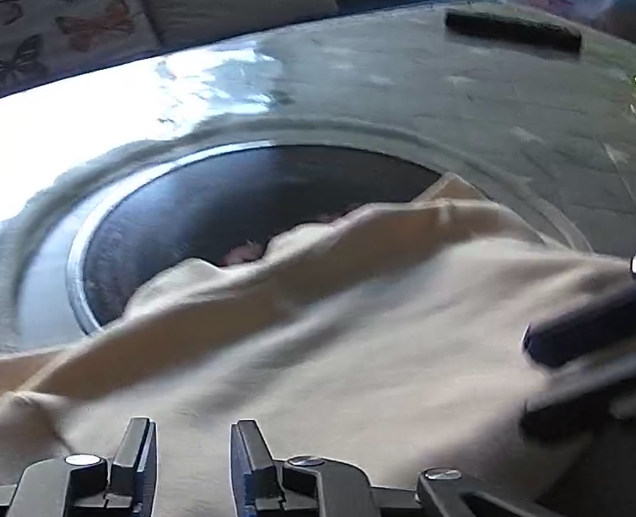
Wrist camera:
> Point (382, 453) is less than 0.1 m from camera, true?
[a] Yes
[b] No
b
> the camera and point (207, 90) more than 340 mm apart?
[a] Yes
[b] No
a
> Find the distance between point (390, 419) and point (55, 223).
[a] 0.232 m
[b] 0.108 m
a
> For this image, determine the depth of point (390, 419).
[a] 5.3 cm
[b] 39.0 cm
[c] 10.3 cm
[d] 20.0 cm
d
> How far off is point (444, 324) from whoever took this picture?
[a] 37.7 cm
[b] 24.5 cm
b
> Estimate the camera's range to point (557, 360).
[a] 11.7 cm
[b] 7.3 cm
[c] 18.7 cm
c
